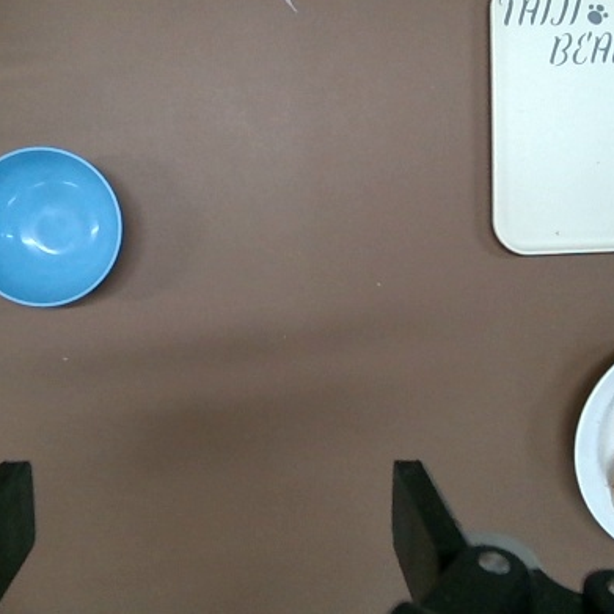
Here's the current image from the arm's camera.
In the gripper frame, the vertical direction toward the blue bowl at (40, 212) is up.
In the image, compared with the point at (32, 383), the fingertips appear lower.
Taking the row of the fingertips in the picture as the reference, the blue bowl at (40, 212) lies above it.
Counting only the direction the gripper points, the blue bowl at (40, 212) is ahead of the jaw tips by 39 cm.
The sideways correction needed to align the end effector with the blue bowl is 18 cm left.
